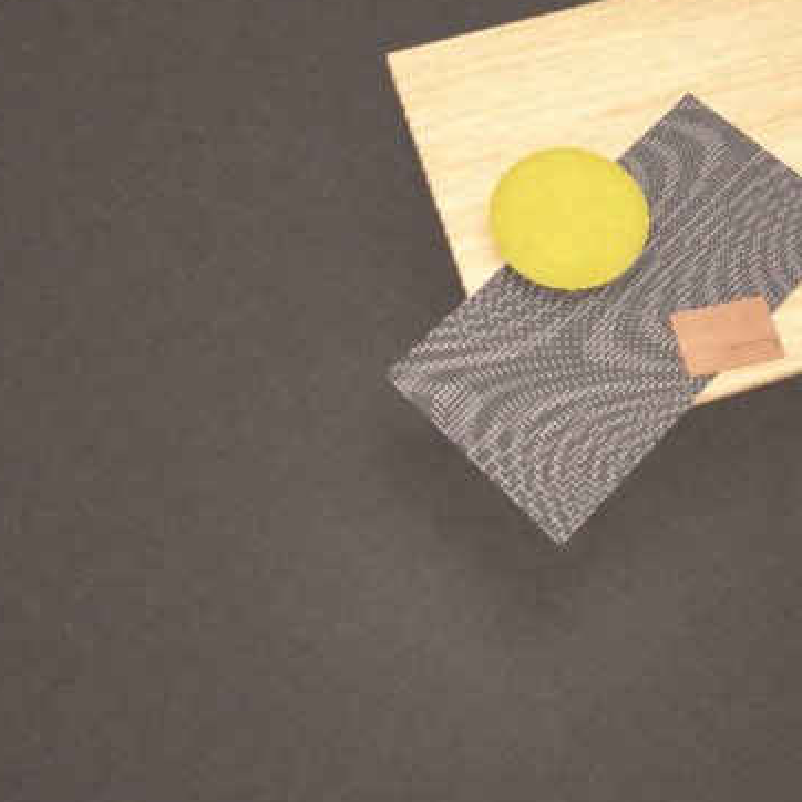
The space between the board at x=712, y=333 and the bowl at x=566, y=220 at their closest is 3.6 in.
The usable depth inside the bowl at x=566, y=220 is 2.1 in.
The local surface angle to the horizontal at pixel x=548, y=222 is 1 deg.
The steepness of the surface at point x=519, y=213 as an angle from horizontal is 30 deg.
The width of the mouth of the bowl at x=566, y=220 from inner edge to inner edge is 8.8 in.
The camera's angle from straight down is 17 deg.
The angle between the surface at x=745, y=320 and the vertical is 90 deg.
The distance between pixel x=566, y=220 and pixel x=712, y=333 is 10.4 in.
